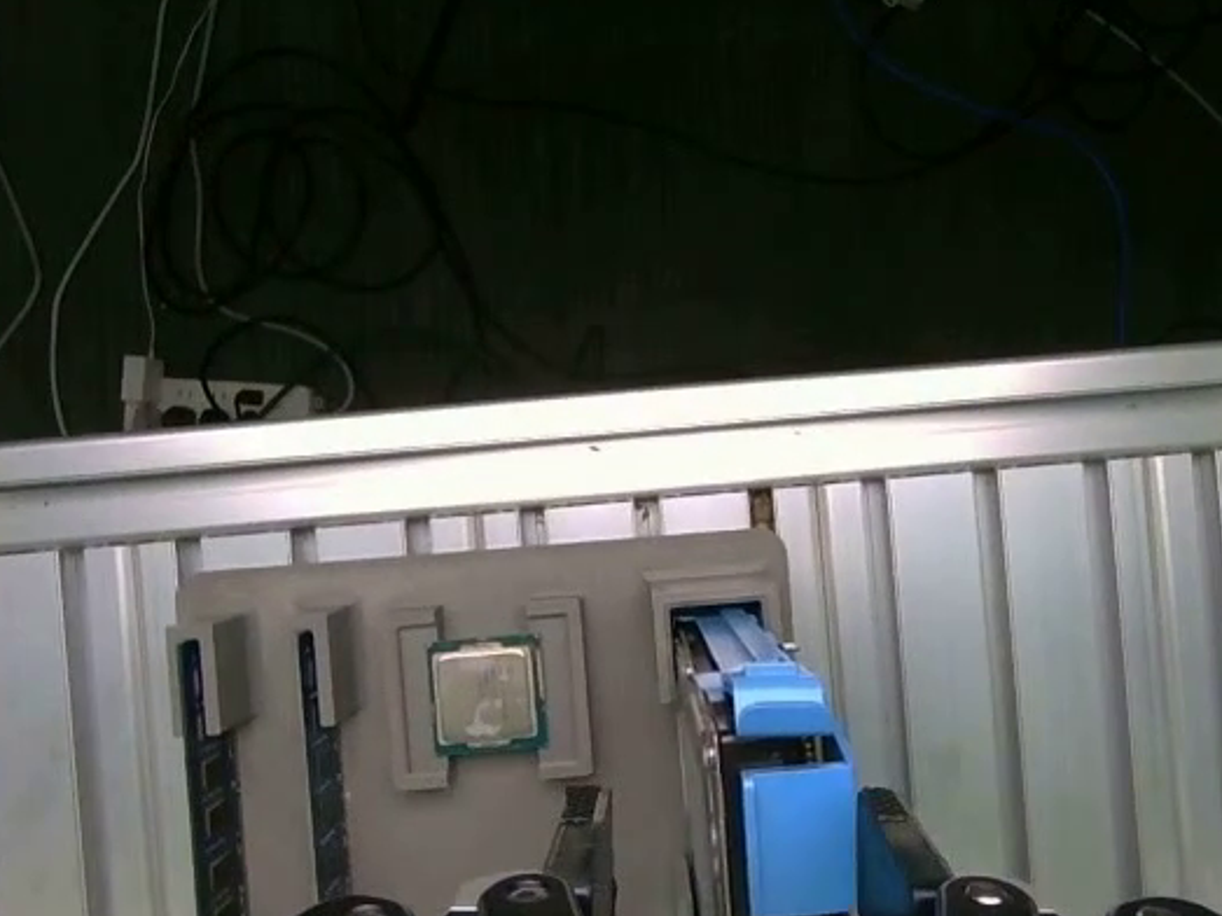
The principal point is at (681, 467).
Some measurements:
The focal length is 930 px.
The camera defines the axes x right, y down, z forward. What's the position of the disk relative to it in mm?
(19, 65, 163)
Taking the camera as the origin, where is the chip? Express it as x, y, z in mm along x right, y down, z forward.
(-63, 75, 300)
